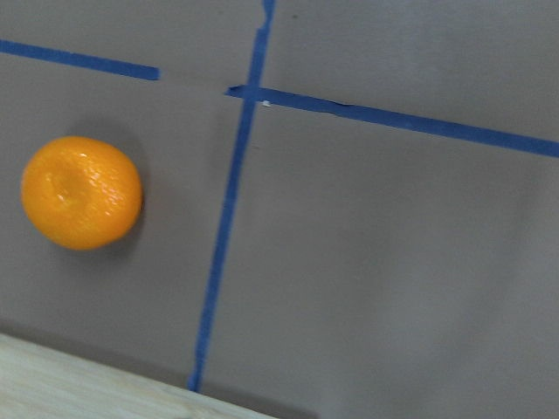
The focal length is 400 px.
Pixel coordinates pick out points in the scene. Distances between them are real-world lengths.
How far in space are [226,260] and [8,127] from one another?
211 millimetres

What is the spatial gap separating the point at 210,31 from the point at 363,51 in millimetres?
112

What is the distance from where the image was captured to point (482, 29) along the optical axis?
0.266 meters

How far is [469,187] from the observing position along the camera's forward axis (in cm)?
27.2

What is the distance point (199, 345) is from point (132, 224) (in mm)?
105

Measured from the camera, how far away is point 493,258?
272 mm

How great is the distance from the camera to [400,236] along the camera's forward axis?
0.281 m

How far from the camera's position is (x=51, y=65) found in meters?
0.318

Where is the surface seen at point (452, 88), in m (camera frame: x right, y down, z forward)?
(0.115, -0.080, 0.271)

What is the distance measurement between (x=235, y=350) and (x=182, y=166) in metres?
0.145

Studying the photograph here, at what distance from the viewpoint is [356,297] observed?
11.35 inches

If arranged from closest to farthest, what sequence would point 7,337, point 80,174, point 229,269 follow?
point 80,174 < point 229,269 < point 7,337

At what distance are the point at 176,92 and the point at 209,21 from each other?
0.185ft

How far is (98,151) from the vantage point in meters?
0.280

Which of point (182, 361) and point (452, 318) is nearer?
point (452, 318)

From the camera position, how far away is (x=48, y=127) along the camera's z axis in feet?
1.056

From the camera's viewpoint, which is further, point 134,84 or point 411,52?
point 134,84

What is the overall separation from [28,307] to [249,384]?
19.3 cm

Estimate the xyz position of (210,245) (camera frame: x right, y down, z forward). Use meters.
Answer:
(-0.052, 0.028, 0.304)

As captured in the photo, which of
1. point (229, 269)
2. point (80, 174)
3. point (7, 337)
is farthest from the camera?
point (7, 337)

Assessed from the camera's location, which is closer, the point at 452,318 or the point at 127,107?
the point at 452,318

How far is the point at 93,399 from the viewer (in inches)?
12.15

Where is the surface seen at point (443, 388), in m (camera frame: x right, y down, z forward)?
(0.113, 0.126, 0.281)
